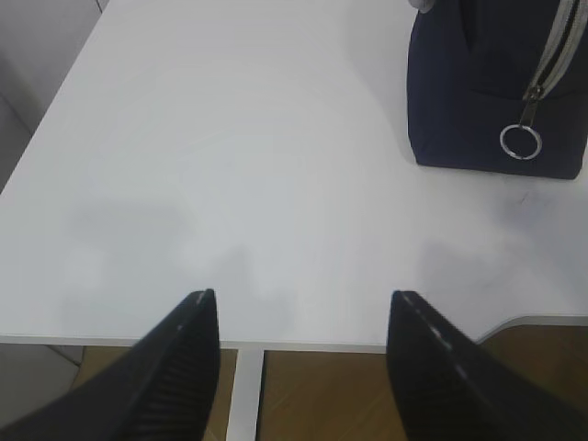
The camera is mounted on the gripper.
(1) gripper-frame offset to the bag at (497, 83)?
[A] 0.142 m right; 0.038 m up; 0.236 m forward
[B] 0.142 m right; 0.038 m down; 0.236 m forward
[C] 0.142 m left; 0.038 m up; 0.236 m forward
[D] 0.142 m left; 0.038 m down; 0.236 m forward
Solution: A
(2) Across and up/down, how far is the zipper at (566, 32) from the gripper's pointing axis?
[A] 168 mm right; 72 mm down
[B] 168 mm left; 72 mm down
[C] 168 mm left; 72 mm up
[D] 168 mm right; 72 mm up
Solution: D
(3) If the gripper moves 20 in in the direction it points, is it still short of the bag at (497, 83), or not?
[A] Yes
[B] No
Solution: B
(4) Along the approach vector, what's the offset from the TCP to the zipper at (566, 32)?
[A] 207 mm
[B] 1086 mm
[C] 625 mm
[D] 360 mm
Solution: A
